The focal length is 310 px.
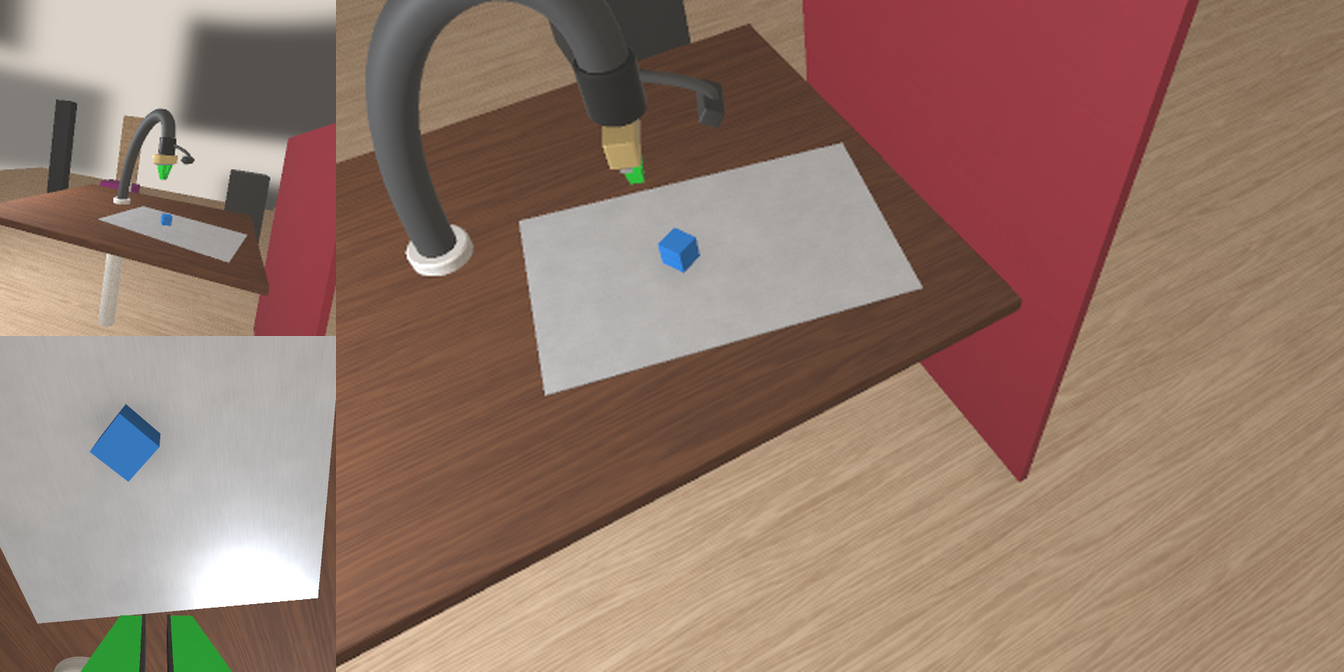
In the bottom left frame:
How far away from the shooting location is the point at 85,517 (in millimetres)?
320

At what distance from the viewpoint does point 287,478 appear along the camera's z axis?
0.300 meters

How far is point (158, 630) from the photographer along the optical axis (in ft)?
1.315

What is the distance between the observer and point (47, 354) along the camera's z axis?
0.248m

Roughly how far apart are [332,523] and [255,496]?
0.287 ft

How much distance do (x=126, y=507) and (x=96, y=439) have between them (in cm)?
7.5

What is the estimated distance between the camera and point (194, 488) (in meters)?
0.305

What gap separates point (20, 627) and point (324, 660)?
1.334 ft

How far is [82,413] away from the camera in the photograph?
270mm

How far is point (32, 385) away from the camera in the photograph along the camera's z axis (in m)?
0.259

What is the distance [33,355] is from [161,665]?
15.97 inches

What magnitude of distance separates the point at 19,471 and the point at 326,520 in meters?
0.309

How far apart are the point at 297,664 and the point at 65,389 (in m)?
0.442

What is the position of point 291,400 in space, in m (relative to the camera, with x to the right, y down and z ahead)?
(0.103, -0.087, 0.267)

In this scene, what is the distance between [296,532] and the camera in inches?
12.94

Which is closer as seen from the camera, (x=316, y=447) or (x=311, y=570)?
(x=316, y=447)

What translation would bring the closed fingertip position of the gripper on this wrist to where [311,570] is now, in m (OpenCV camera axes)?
(0.162, 0.023, 0.229)

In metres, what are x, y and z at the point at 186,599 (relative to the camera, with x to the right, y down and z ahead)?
(0.022, 0.114, 0.373)

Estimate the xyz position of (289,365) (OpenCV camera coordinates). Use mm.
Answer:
(97, -111, 254)

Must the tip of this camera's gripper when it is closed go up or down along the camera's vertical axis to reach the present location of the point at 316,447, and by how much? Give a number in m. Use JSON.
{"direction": "up", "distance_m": 0.100}

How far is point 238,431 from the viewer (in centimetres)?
27.9
